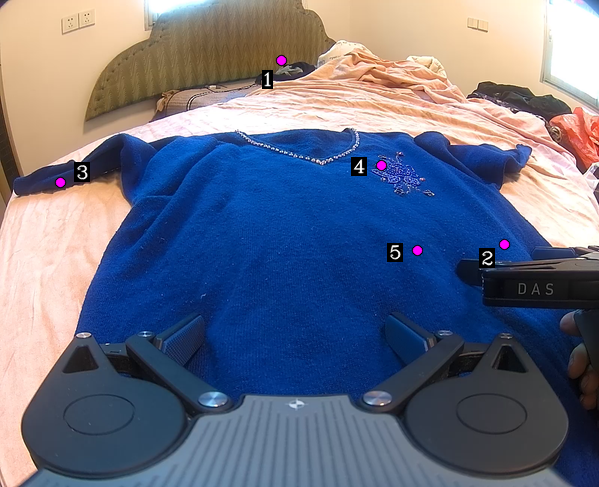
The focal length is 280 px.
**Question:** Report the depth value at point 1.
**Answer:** 162 cm.

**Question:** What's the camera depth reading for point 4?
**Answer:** 32 cm.

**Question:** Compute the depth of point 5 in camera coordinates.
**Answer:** 19 cm.

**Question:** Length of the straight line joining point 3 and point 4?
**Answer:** 44 cm.

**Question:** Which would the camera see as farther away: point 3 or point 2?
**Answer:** Point 3.

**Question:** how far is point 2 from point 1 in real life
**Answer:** 194 cm.

